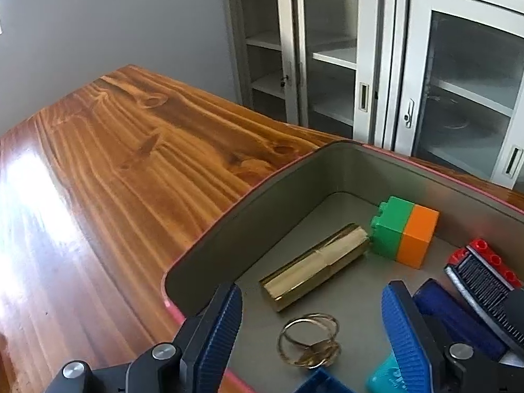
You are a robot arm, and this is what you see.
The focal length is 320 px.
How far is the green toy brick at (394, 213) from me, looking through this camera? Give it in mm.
222 millimetres
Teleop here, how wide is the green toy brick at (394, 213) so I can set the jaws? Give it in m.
0.023 metres
